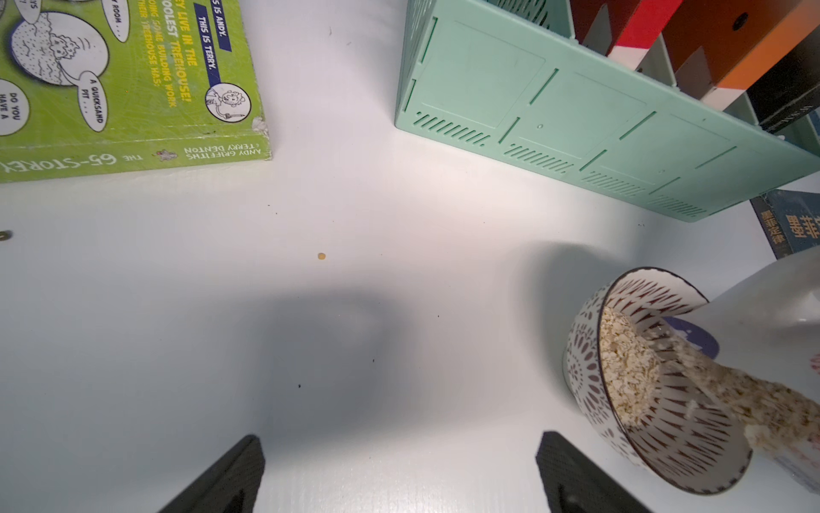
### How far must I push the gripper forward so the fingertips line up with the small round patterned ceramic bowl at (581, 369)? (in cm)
Around 6.3 cm

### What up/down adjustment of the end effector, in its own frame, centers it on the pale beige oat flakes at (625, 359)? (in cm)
Down: 5.1 cm

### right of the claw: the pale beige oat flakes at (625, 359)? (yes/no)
Yes

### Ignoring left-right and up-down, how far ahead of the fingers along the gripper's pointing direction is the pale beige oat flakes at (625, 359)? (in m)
Around 0.090 m

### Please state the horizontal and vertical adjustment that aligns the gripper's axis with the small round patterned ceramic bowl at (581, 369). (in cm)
Right: 10.5 cm and down: 3.3 cm

